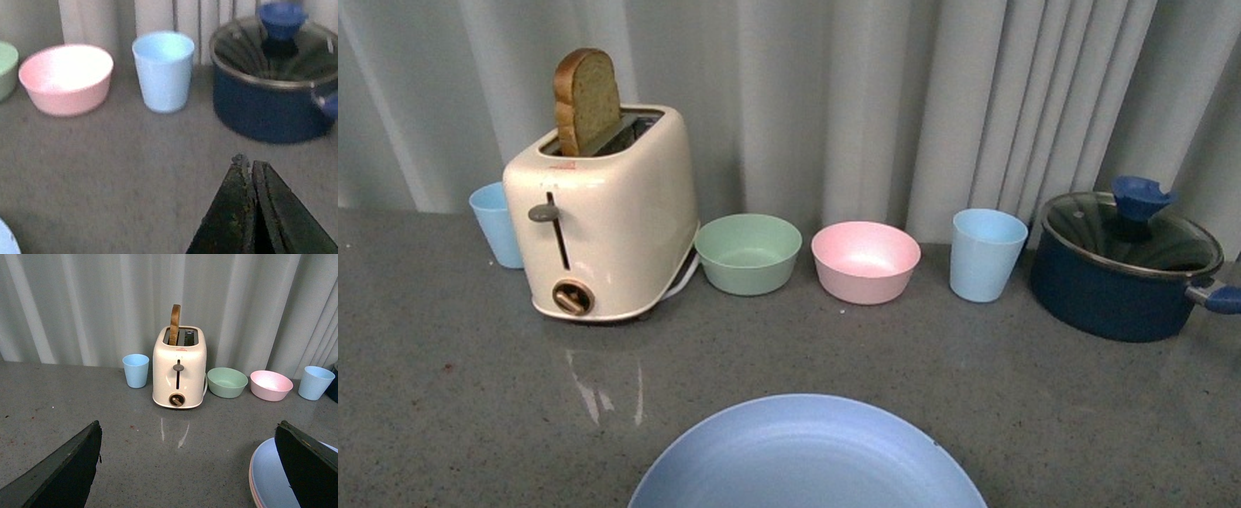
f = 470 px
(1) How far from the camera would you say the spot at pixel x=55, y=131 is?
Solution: 57.4 cm
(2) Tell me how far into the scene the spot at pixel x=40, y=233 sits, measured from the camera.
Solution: 45.1 cm
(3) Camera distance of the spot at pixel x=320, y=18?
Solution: 62.3 cm
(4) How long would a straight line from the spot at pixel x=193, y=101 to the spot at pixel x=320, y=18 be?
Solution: 21.3 cm
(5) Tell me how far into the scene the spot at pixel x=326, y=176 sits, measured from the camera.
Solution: 49.8 cm
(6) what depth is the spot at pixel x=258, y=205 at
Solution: 8.4 cm
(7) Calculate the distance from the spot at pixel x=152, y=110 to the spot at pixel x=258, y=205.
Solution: 52.0 cm
